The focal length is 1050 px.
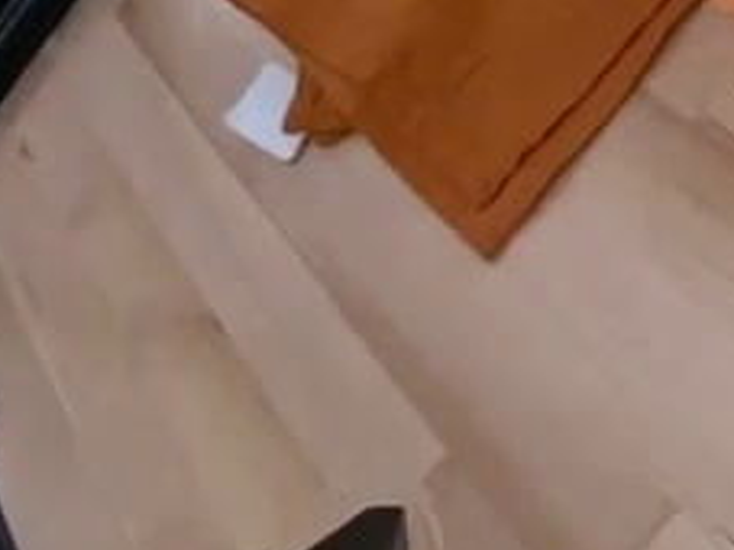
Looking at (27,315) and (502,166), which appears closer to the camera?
(502,166)

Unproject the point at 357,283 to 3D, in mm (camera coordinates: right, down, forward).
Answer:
(-2, 4, 421)

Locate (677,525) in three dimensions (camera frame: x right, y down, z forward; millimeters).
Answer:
(92, 74, 296)

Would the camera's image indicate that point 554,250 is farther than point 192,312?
No

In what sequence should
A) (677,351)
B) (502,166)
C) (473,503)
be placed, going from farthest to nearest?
(502,166), (473,503), (677,351)

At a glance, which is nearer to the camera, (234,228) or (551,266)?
(551,266)

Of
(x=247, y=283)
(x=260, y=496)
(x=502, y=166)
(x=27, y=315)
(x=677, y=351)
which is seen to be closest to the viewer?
(x=677, y=351)

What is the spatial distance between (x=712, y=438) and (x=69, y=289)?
0.36 metres

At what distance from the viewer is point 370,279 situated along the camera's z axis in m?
0.42

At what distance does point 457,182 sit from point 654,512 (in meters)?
0.15

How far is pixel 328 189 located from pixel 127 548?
17.4 centimetres

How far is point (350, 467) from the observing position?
38.9 centimetres

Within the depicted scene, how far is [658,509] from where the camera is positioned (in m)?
0.30

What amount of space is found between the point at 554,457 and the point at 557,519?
20mm

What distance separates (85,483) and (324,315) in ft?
0.49

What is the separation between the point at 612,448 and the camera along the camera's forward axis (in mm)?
320

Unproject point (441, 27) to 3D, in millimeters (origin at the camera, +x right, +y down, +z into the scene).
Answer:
(31, -97, 424)

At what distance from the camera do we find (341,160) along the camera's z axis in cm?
45.3

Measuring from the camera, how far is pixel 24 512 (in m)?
0.51

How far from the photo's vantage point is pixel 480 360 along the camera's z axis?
36.7 centimetres

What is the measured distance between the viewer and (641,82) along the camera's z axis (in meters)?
0.36

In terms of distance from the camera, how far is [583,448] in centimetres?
32.7

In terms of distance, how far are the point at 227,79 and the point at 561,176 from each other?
0.694 feet
